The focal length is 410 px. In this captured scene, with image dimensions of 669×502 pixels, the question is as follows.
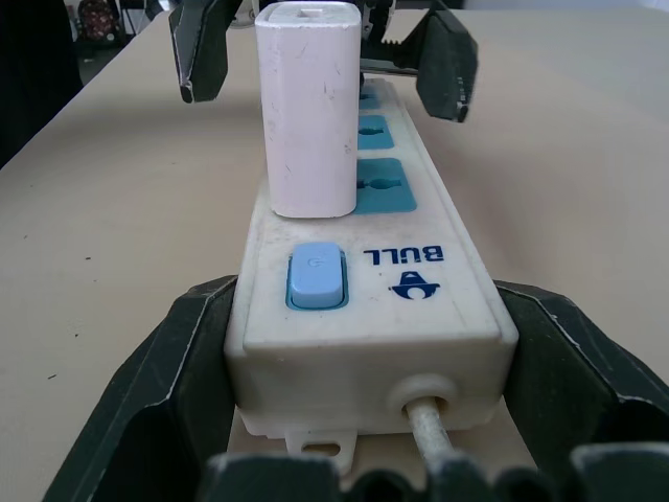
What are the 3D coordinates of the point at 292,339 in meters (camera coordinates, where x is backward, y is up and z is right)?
(-0.076, -0.016, -0.007)

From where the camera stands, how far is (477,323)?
0.078 meters

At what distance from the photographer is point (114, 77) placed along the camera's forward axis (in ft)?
1.086

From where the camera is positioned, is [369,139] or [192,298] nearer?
[192,298]

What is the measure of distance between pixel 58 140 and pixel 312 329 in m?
0.235

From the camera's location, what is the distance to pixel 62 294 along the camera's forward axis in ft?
0.451

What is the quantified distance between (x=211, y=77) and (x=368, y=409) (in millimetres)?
102

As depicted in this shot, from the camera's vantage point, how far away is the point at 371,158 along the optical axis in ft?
0.451

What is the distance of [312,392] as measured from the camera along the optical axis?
3.24 inches

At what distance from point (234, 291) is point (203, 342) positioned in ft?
0.070

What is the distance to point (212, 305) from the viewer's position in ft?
0.257

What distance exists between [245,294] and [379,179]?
0.190 ft

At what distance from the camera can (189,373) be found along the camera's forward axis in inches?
2.45

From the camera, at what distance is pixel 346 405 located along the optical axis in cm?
8.5

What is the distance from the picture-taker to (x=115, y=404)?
0.059 metres

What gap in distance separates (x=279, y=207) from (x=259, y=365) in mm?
44

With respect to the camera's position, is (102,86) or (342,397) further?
(102,86)

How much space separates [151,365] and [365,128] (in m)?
0.122

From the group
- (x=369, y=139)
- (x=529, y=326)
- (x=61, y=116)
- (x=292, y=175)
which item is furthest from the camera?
(x=61, y=116)

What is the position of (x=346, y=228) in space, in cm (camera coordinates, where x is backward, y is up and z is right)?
(-10.4, 0.6, 0.4)

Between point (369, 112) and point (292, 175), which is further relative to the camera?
point (369, 112)

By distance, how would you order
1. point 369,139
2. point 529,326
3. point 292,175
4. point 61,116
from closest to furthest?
point 529,326, point 292,175, point 369,139, point 61,116

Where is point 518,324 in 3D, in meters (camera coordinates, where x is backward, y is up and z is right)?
(-0.079, -0.014, 0.036)
